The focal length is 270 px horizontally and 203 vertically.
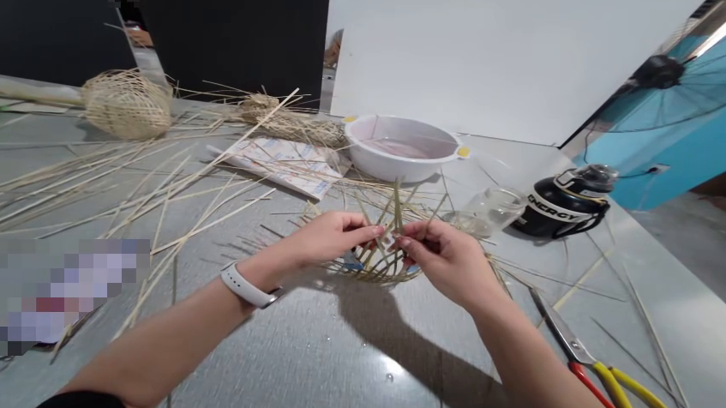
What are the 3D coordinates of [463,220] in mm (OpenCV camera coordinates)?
(201, 43, 563)

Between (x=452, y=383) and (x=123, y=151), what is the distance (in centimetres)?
83.1

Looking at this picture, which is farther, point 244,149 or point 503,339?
point 244,149

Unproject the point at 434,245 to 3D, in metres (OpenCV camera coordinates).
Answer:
(0.078, 0.061, 0.306)

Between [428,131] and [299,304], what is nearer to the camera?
[299,304]

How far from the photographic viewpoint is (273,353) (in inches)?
12.00

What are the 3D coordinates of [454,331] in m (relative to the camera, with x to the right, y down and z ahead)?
(0.123, 0.230, 0.377)

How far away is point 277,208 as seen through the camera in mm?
498

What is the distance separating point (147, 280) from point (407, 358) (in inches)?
14.50

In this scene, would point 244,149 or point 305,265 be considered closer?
point 305,265

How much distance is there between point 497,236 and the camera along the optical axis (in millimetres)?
556

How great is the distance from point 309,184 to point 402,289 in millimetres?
324

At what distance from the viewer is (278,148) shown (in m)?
0.669

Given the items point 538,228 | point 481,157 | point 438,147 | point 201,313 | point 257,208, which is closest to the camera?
point 201,313

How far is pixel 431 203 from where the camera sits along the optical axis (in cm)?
60.3

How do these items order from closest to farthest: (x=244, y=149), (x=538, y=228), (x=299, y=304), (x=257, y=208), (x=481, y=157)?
(x=299, y=304), (x=257, y=208), (x=538, y=228), (x=244, y=149), (x=481, y=157)

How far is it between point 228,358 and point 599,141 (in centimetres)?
264.3

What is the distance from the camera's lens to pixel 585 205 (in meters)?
0.496

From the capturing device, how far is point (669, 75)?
5.070 feet

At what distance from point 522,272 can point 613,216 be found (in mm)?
419

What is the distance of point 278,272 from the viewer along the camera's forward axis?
240 millimetres

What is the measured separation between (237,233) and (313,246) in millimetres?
250

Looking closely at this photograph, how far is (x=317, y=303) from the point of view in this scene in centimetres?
36.4
